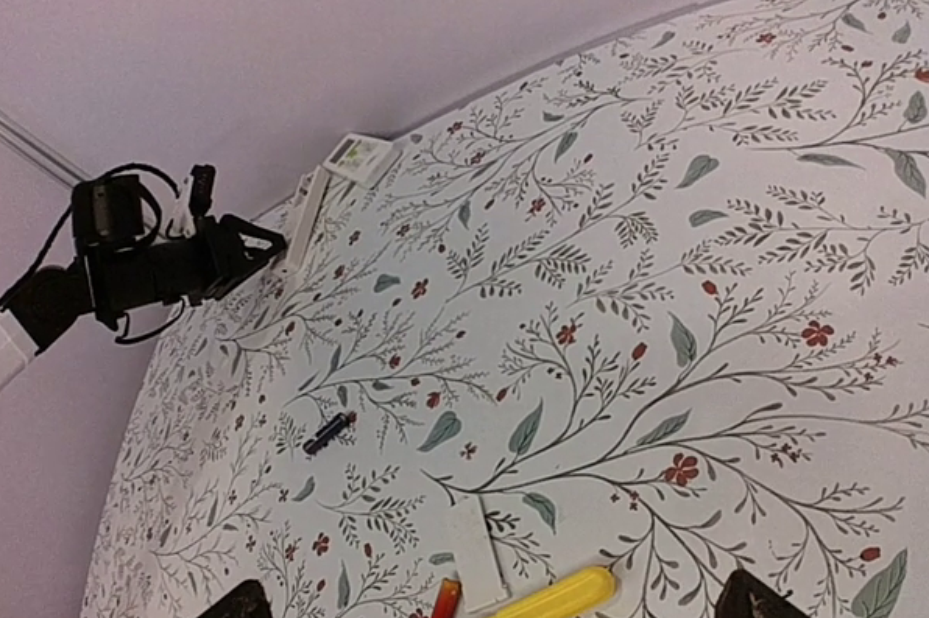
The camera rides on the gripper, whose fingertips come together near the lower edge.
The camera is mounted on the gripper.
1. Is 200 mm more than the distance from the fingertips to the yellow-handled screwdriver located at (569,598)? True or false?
true
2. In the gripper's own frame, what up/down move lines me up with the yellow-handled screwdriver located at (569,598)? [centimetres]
Move 10.5 cm down.
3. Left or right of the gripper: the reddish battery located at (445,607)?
Left!
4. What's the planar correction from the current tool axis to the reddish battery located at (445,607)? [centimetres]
You'd move 2.3 cm left and 14.6 cm down.
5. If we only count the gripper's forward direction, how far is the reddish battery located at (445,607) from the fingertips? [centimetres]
10.7 cm in the pointing direction.
